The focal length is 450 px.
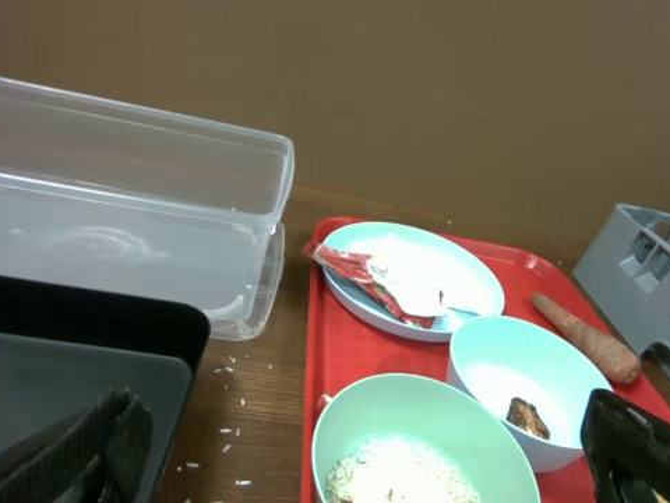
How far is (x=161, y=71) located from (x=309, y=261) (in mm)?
300

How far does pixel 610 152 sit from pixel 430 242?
1.028ft

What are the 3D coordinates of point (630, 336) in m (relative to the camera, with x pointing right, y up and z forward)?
(0.306, -0.088, 0.445)

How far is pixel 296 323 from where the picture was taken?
0.372 metres

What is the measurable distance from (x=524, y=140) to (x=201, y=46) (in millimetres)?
419

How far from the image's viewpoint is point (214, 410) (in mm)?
287

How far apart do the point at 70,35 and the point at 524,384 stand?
593 mm

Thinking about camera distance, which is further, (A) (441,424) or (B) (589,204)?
(B) (589,204)

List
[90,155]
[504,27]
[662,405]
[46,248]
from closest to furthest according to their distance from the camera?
[46,248], [662,405], [90,155], [504,27]

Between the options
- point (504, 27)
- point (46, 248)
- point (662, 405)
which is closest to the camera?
point (46, 248)

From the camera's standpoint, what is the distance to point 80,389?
0.280m

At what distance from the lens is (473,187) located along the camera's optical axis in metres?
0.622

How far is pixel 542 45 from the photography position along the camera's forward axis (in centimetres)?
52.8

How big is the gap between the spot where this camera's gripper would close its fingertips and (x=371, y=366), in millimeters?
255

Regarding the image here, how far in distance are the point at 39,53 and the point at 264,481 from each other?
541mm

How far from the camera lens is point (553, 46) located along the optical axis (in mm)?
528

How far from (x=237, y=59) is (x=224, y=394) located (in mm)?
400

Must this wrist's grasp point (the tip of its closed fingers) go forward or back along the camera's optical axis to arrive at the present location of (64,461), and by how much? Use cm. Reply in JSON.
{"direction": "back", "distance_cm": 2.1}

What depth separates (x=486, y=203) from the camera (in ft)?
2.083

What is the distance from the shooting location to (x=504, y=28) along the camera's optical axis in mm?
519

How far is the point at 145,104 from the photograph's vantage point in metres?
0.566

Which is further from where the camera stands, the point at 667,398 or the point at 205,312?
the point at 667,398

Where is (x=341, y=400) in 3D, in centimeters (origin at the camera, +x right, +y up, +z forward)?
(0.4, -8.4, 25.5)

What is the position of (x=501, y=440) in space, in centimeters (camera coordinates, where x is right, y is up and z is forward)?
(9.6, -10.8, 25.2)

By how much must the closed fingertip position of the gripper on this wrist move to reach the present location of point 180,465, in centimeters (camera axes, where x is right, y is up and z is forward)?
(-9.0, -8.3, 15.7)

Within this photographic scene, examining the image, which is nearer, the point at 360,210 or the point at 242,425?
the point at 242,425

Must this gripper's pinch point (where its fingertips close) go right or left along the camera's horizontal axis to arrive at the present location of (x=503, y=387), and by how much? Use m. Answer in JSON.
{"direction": "right", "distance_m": 0.125}
